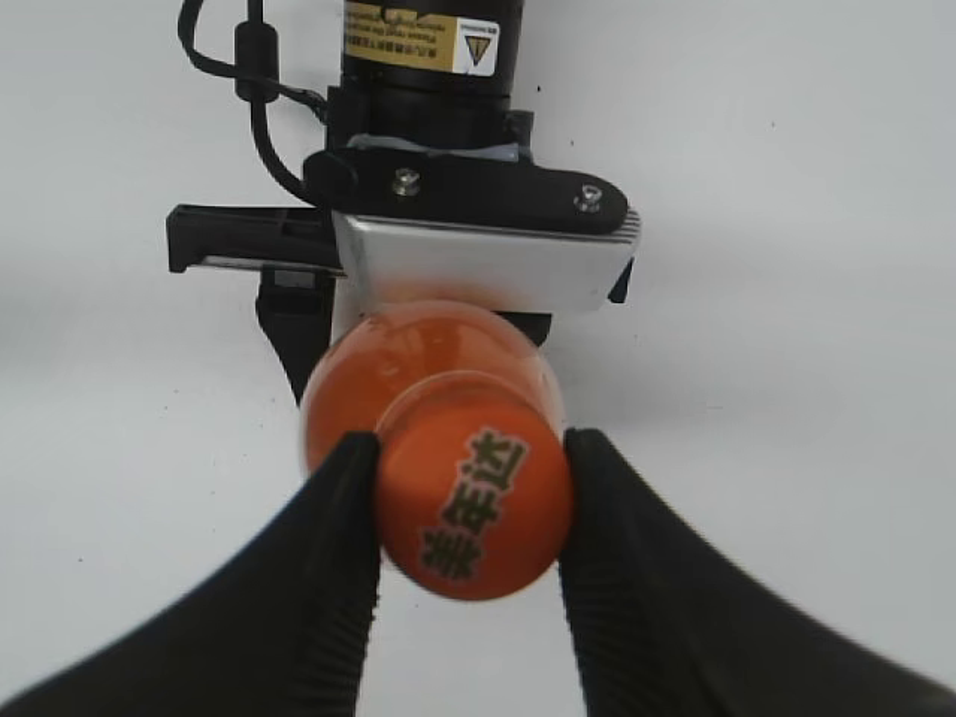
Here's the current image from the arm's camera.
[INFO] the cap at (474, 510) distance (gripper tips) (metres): 0.019
